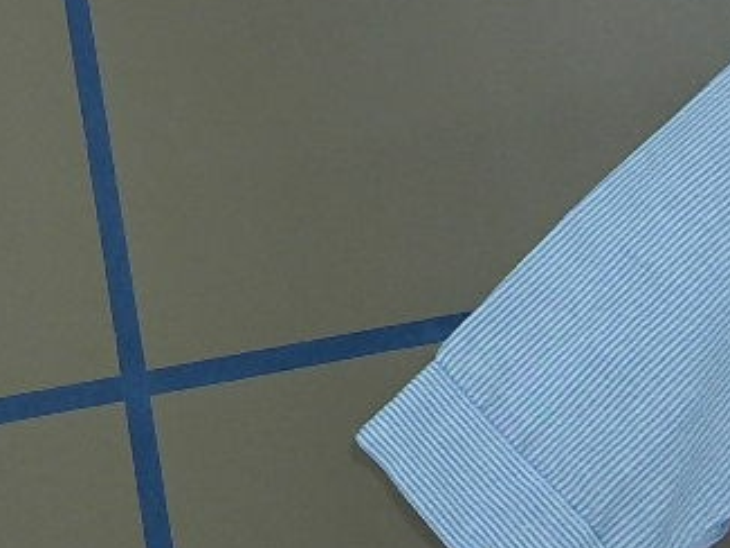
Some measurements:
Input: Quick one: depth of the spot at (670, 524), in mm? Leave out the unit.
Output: 409
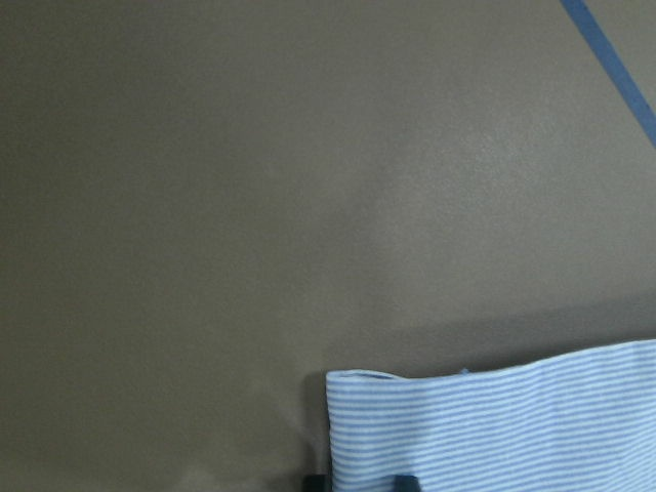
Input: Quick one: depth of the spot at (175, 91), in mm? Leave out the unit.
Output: 137
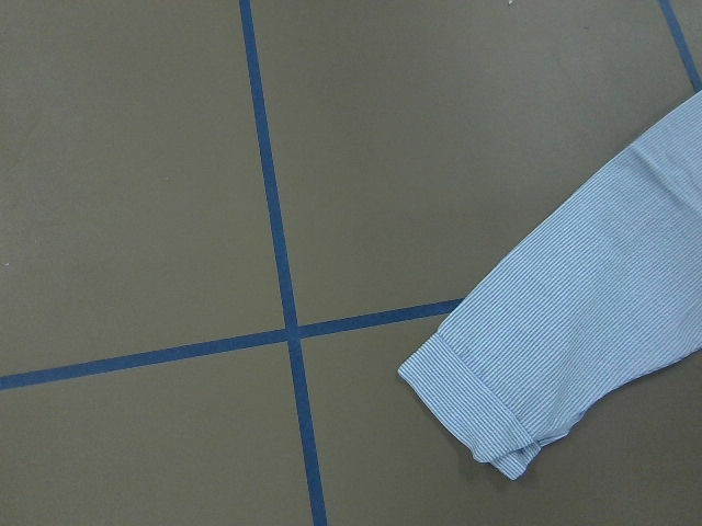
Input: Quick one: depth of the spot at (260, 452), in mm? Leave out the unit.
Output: 377
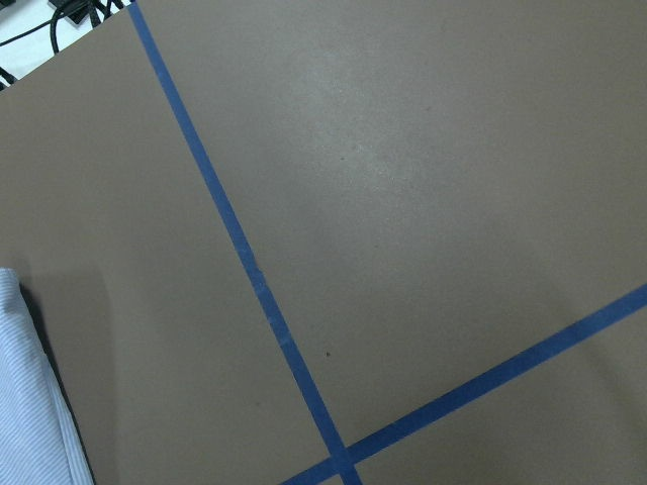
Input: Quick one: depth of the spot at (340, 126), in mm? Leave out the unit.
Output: 329
